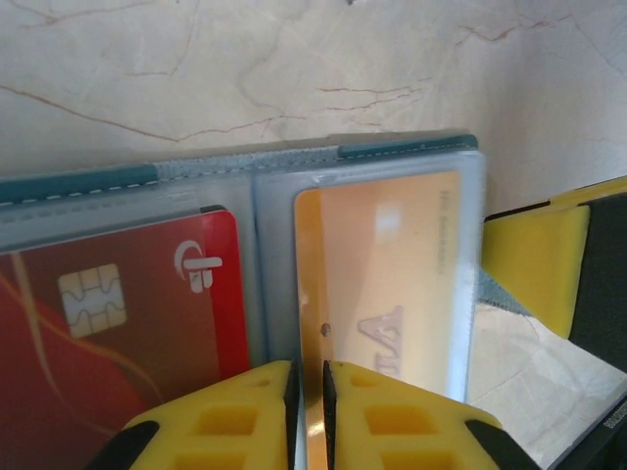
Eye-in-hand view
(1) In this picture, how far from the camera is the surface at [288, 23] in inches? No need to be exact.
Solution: about 3 inches
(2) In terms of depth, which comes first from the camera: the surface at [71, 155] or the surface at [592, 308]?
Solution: the surface at [71, 155]
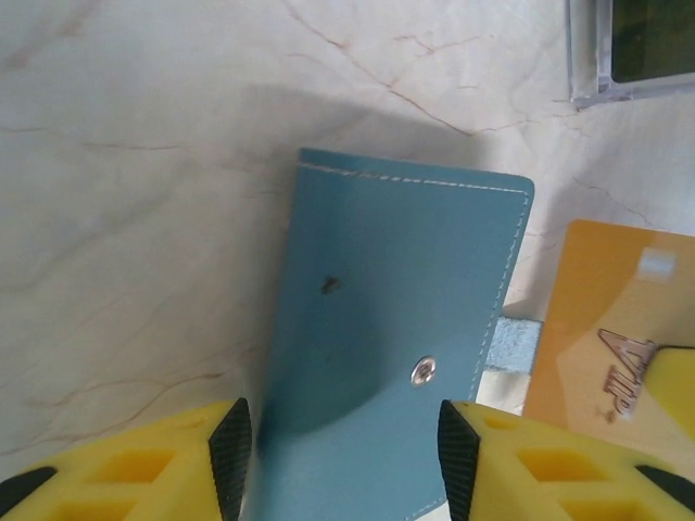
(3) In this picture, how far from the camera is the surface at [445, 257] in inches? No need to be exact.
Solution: about 4 inches
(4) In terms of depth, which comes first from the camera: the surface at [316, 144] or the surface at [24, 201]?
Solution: the surface at [24, 201]
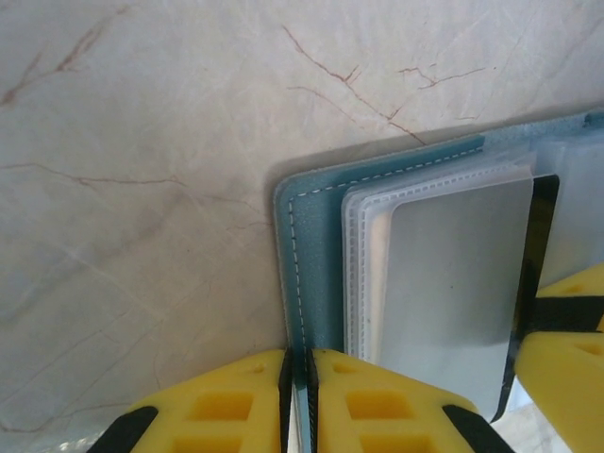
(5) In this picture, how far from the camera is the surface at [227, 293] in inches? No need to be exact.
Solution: about 3 inches
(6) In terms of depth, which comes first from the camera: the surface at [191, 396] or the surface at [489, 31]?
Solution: the surface at [191, 396]
